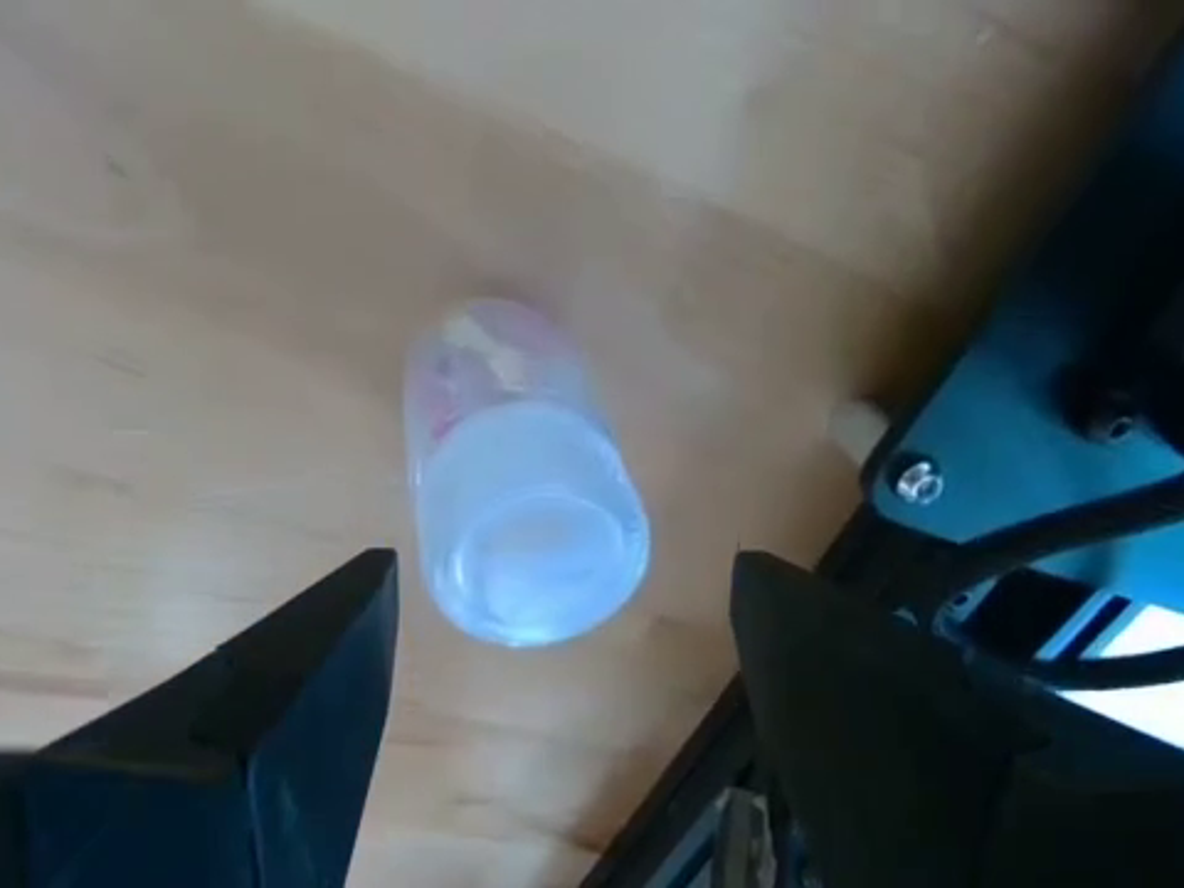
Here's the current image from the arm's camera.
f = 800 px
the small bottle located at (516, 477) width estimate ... 1.2 inches
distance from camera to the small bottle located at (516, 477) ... 4.2 inches
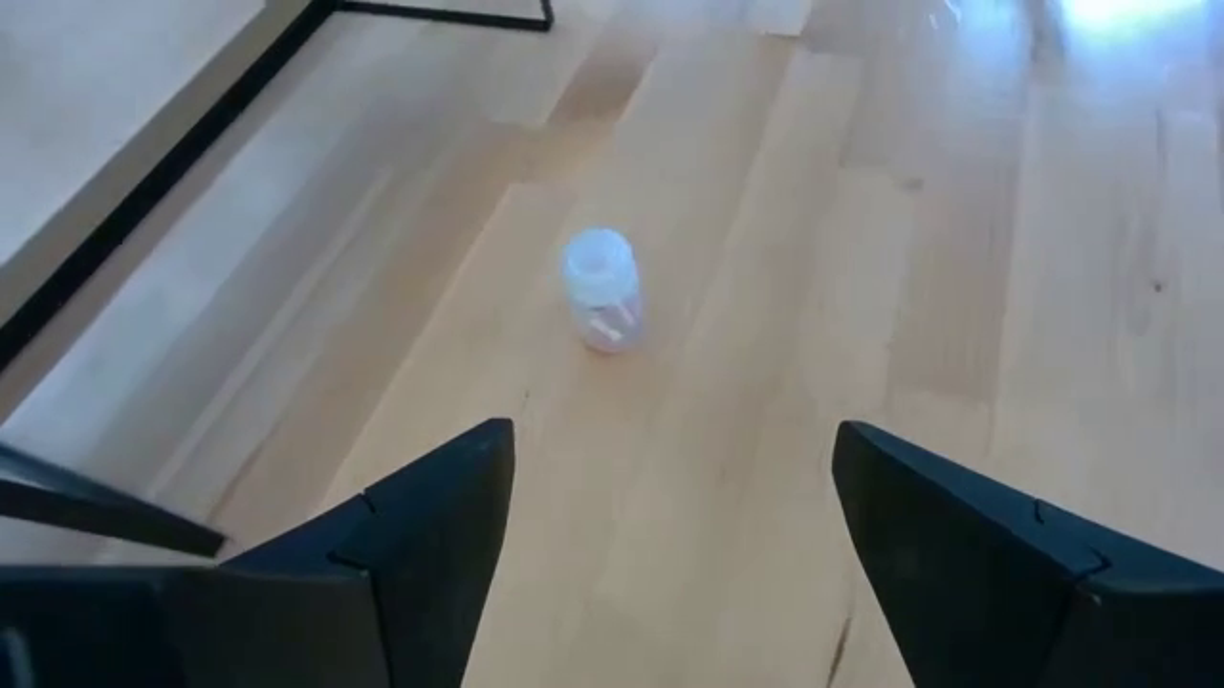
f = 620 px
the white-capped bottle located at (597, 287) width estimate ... 1.3 inches
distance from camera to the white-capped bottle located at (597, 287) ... 10.7 inches
